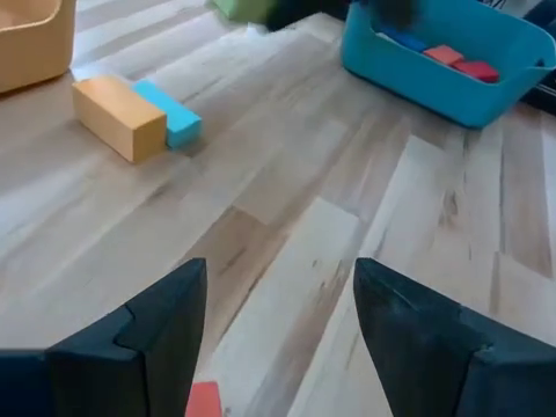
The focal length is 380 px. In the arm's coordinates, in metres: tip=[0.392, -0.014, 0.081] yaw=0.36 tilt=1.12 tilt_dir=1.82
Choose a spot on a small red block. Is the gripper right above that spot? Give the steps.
Small red block: pixel (205, 399)
Where the gripper would land: (228, 384)
Error right in the picture ≈ -0.011 m
Error up in the picture ≈ -0.011 m
Picture right, in the arm's axes = (cos(yaw), sin(yaw)) = (cos(0.36), sin(0.36)) = (0.936, 0.352)
Picture up, in the arm's axes = (-sin(yaw), cos(yaw)) = (-0.352, 0.936)
Move = error right · picture right + error up · picture up = -0.011 · (0.936, 0.352) + (-0.011) · (-0.352, 0.936) = (-0.006, -0.014) m
Target = tip + move = (0.392, -0.014) + (-0.006, -0.014) = (0.386, -0.028) m
Length of the move = √((-0.006)² + (-0.014)²) = 0.015 m
Lined up (within 0.02 m)? 0.015 < 0.02, so yes
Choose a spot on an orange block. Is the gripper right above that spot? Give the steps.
Orange block: pixel (118, 116)
Where the gripper would land: (228, 384)
Error right in the picture ≈ -0.082 m
Error up in the picture ≈ 0.144 m
Picture right, in the arm's axes = (cos(yaw), sin(yaw)) = (cos(0.36), sin(0.36)) = (0.936, 0.352)
Picture up, in the arm's axes = (-sin(yaw), cos(yaw)) = (-0.352, 0.936)
Move = error right · picture right + error up · picture up = -0.082 · (0.936, 0.352) + 0.144 · (-0.352, 0.936) = (-0.127, 0.106) m
Target = tip + move = (0.392, -0.014) + (-0.127, 0.106) = (0.265, 0.092) m
Length of the move = √((-0.127)² + 0.106²) = 0.165 m
Lined up (within 0.02 m)? 0.165 ≥ 0.02, so no
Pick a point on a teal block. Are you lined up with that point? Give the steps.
Teal block: pixel (172, 112)
Where the gripper would land: (228, 384)
Error right in the picture ≈ -0.053 m
Error up in the picture ≈ 0.178 m
Picture right, in the arm's axes = (cos(yaw), sin(yaw)) = (cos(0.36), sin(0.36)) = (0.936, 0.352)
Picture up, in the arm's axes = (-sin(yaw), cos(yaw)) = (-0.352, 0.936)
Move = error right · picture right + error up · picture up = -0.053 · (0.936, 0.352) + 0.178 · (-0.352, 0.936) = (-0.112, 0.148) m
Target = tip + move = (0.392, -0.014) + (-0.112, 0.148) = (0.280, 0.134) m
Length of the move = √((-0.112)² + 0.148²) = 0.186 m
Lined up (within 0.02 m)? 0.186 ≥ 0.02, so no
